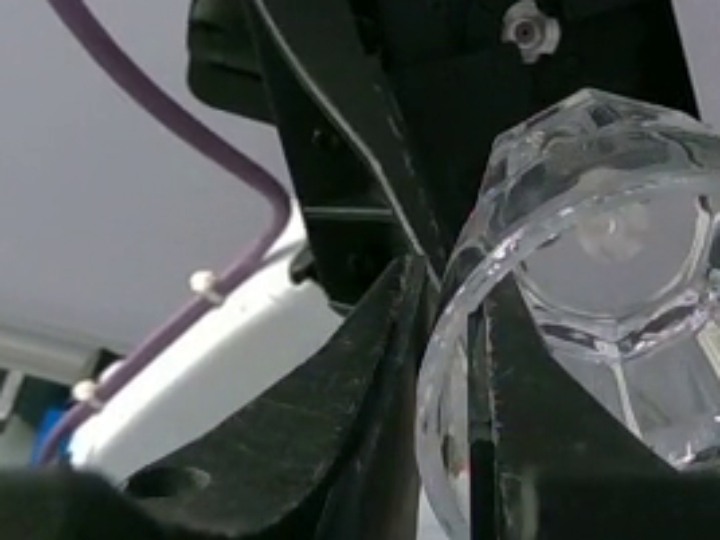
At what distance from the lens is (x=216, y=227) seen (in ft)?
2.632

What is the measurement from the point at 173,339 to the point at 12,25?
0.338 meters

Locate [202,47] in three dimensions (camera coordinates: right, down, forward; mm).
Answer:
(-47, -68, 323)

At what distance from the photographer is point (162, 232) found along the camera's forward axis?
80.8cm

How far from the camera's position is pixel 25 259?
0.835m

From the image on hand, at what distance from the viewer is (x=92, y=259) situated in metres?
0.830

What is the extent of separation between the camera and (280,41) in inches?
8.72

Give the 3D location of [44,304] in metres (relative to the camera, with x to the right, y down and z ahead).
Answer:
(-0.243, 0.024, 0.864)

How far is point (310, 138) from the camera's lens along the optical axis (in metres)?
0.242

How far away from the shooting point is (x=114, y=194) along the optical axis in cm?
79.1

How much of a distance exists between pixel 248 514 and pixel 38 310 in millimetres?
860

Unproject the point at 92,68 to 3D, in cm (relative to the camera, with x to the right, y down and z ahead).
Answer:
(-17.9, -13.7, 72.5)

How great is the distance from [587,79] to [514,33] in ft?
0.077

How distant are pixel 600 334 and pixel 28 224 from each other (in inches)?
27.18

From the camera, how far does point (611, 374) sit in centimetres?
18.4

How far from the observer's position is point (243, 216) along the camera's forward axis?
793mm

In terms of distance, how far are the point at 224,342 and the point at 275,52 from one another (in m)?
0.205
